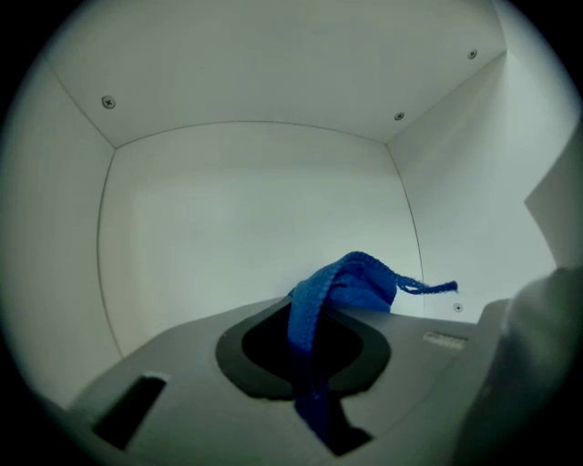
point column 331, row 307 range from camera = 8.5 cm
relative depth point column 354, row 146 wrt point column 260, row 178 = 4.4 cm
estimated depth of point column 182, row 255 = 8.8 cm
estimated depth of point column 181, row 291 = 8.4 cm
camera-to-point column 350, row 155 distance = 15.2 cm
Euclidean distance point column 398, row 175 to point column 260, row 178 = 21.2 cm
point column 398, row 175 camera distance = 18.1 cm
